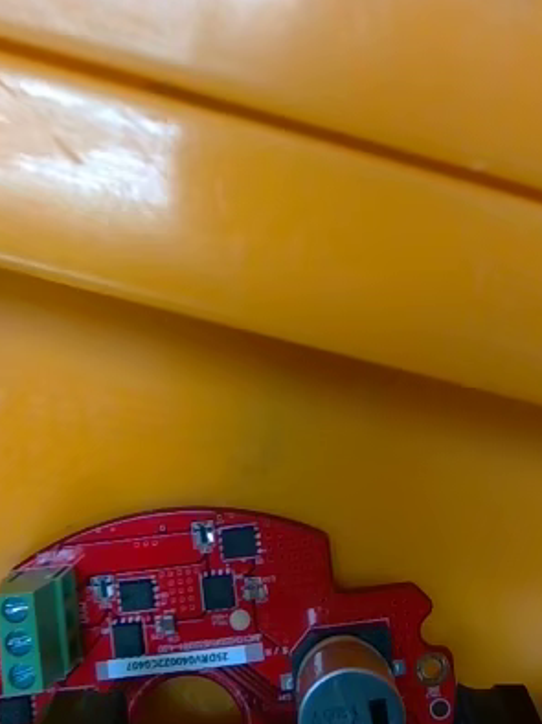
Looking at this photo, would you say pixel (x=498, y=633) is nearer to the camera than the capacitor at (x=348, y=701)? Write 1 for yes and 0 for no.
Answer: 0
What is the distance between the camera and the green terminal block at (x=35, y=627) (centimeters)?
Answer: 10.9 centimeters
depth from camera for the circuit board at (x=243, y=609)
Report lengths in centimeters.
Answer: 12.2 centimeters
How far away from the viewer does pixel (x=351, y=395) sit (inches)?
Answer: 4.7 inches
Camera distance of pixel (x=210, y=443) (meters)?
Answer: 0.121 meters
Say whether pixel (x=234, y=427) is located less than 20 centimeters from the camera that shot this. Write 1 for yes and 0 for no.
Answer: 1
